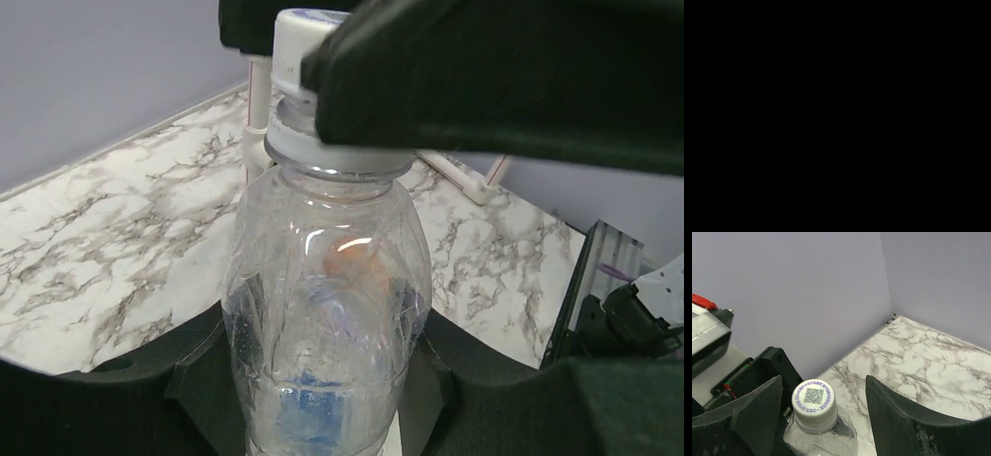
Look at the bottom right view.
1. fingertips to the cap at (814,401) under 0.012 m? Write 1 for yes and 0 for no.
0
